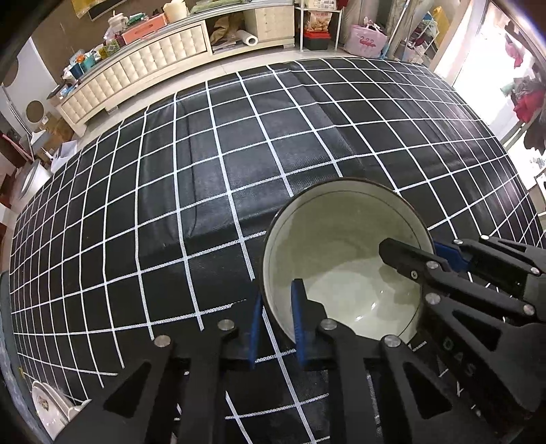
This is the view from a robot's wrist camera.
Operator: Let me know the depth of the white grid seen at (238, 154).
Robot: The depth is 196 millimetres.
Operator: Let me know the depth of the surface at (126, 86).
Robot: The depth is 862 millimetres.
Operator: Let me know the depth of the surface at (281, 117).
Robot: The depth is 214 millimetres.
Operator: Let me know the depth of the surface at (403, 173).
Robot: The depth is 184 millimetres.
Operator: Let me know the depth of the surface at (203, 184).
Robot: The depth is 186 millimetres.
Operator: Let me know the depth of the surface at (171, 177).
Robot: The depth is 191 millimetres.
